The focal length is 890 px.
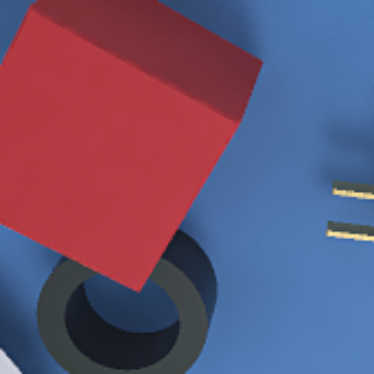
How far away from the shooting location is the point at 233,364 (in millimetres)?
284

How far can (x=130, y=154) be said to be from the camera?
0.205 meters

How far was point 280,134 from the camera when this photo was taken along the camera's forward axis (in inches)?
9.88

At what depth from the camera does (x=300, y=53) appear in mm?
240

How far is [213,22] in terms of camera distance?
241 millimetres
